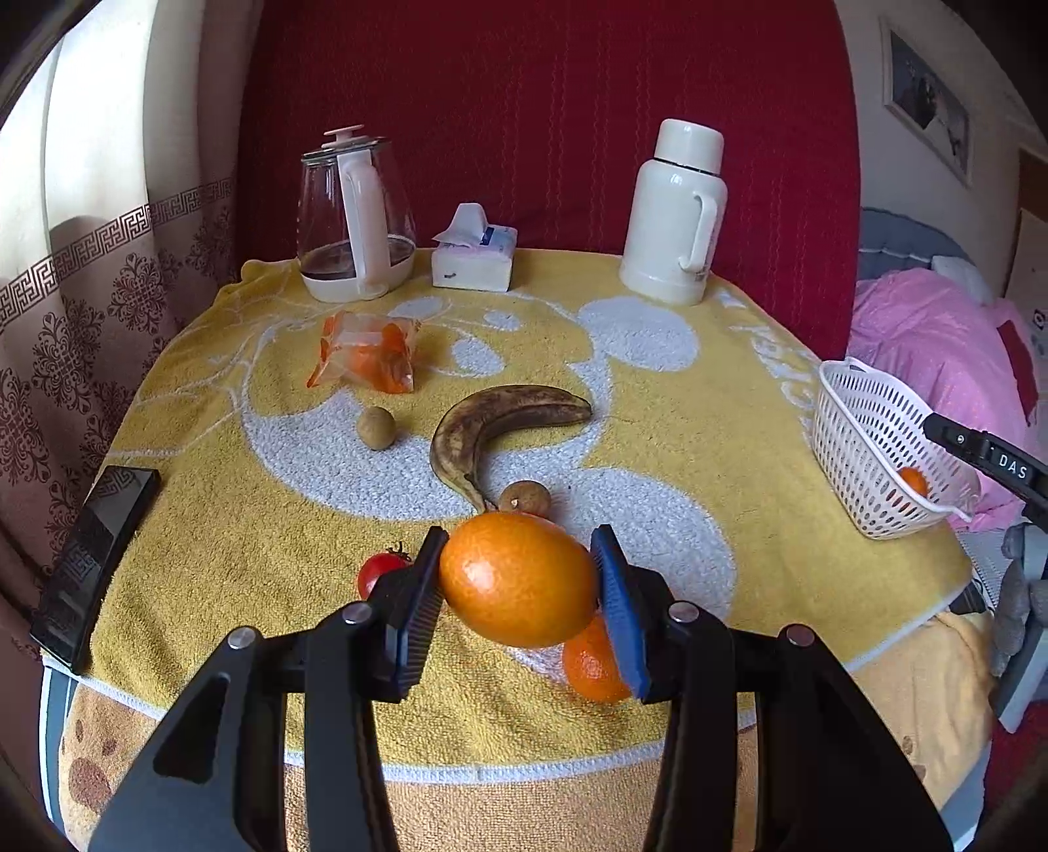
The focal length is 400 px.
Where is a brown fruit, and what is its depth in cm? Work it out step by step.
Location: (524, 499)
Endpoints: (502, 492), (551, 502)
Span in pixels = sqrt((551 - 502)^2 + (502 - 492)^2) = 50 px
Real span: about 2.7 cm
Depth = focal length * real span / span in pixels = 400 * 2.7 / 50 = 21.6 cm
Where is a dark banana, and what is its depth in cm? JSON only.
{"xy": [498, 420], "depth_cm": 25.8}
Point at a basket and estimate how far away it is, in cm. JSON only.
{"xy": [852, 420], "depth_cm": 20.0}
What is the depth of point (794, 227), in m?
0.801
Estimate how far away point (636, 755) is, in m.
0.126
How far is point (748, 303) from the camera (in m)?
0.525
